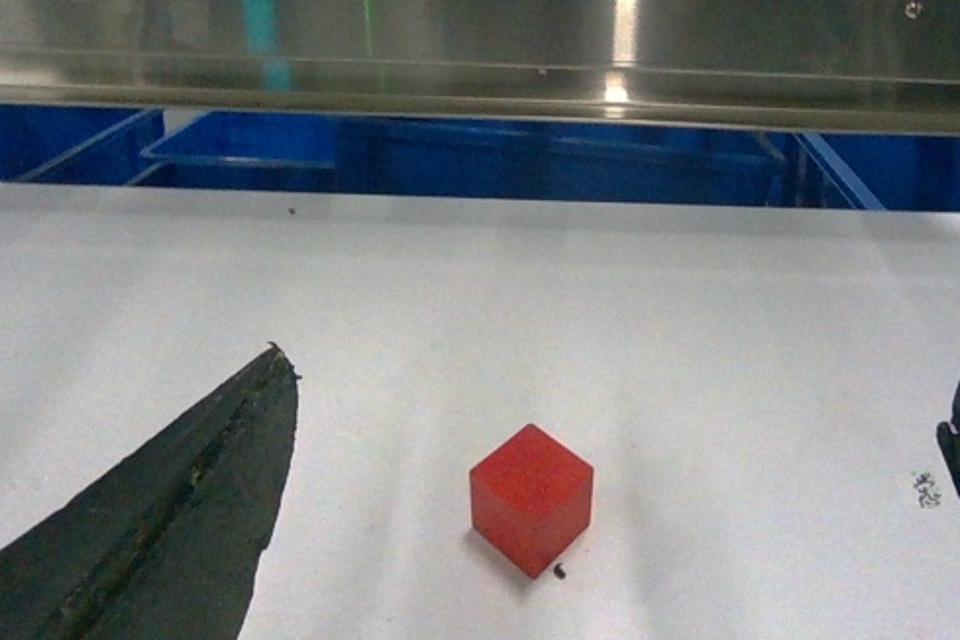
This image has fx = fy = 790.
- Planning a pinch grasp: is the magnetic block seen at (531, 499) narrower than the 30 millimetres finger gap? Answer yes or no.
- No
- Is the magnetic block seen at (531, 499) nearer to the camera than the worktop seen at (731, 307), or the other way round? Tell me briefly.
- It looks like the magnetic block is nearer.
